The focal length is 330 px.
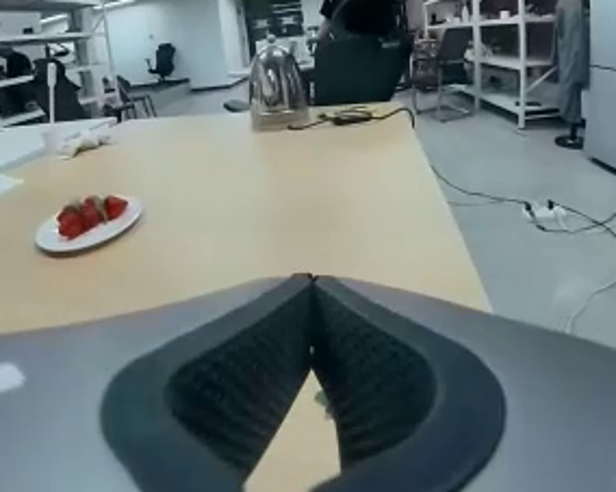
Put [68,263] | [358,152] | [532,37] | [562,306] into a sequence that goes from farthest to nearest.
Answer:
[532,37], [562,306], [358,152], [68,263]

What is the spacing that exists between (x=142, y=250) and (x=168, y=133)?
23.43 inches

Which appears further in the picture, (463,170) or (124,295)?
(463,170)

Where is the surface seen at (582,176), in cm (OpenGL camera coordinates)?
(175.4, 30.0, -172.1)

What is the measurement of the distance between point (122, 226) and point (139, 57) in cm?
560.3

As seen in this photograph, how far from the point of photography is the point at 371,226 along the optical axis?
38.1 cm

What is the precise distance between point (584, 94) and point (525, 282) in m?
1.703

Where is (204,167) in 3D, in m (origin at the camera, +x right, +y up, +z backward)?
(-0.194, 0.137, -0.591)

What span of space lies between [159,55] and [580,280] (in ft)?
18.624

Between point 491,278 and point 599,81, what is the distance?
1.572 meters

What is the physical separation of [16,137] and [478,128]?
3.312 m

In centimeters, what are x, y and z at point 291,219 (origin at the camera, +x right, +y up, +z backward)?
(-2.0, 3.1, -41.3)

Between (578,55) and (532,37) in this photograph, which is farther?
(532,37)

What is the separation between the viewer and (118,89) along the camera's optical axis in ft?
12.139

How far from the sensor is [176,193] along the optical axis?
19.84 inches

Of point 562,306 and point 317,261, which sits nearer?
point 317,261

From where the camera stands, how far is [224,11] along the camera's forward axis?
403.8 centimetres

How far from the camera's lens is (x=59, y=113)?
5.776 ft

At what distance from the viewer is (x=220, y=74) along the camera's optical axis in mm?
4549

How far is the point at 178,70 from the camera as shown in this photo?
4522 mm

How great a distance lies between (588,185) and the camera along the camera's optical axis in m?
1.623

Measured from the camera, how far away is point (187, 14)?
13.265 ft

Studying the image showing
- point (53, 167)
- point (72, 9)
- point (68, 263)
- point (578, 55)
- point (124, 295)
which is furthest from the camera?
point (72, 9)
